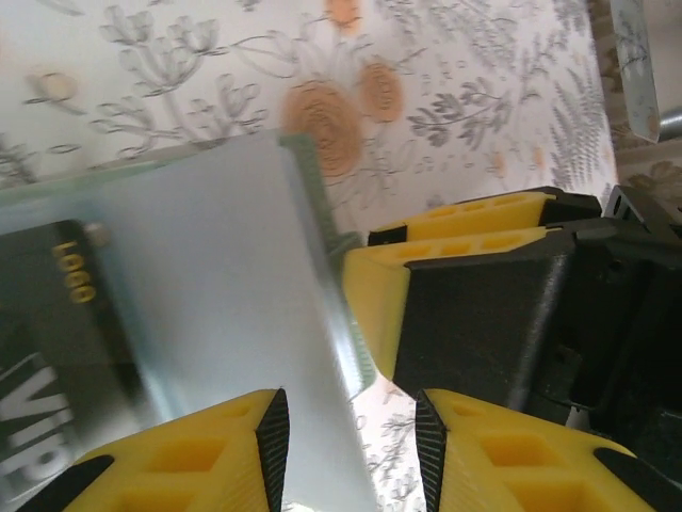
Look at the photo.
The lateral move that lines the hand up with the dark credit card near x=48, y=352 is 0.072 m left.
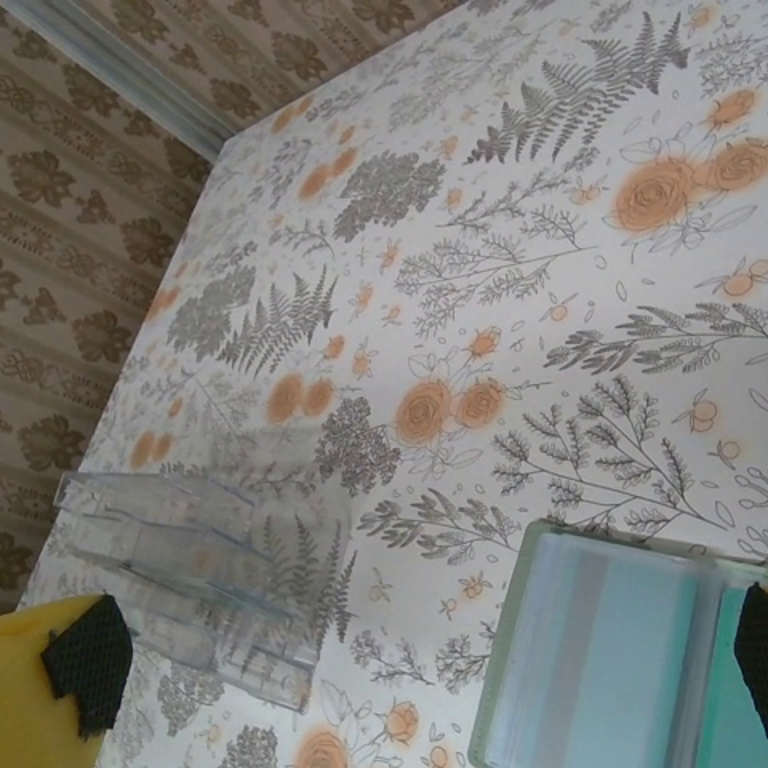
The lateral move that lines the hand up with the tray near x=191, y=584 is 0.169 m left.
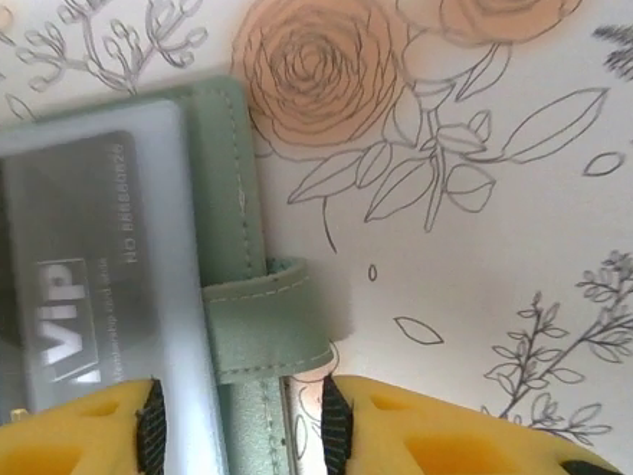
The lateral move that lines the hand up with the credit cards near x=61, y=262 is 0.044 m left.
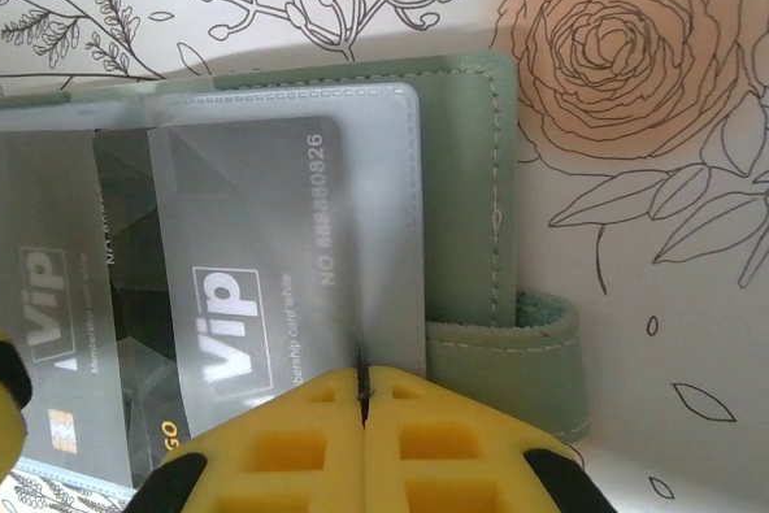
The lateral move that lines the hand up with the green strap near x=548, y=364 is 0.030 m right.
